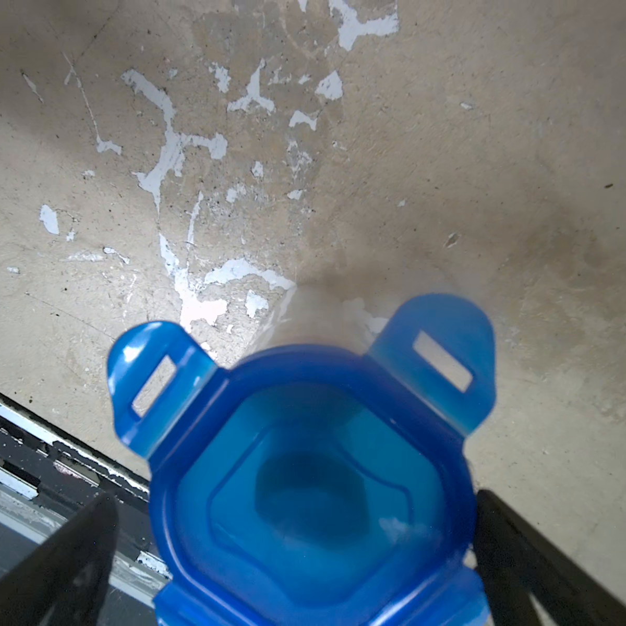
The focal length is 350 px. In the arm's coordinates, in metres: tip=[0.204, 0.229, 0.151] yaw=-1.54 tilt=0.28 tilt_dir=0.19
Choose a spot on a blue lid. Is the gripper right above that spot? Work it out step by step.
Blue lid: at (312, 494)
Spot straight below the gripper: (293, 512)
Error right in the image ≈ 0.005 m
Error up in the image ≈ 0.007 m
Image right, in the arm's axes = (cos(yaw), sin(yaw)) = (cos(-1.54), sin(-1.54)) = (0.031, -1.000)
Image up, in the arm's axes = (-sin(yaw), cos(yaw)) = (1.000, 0.031)
Move = error right × image right + error up × image up = 0.005 × (0.031, -1.000) + 0.007 × (1.000, 0.031) = (0.007, -0.005) m
New position = tip + move = (0.204, 0.229) + (0.007, -0.005) = (0.211, 0.224) m
Length of the move = √(0.007² + (-0.005)²) = 0.009 m
Lined up (within 0.02 m)? 0.009 < 0.02, so yes
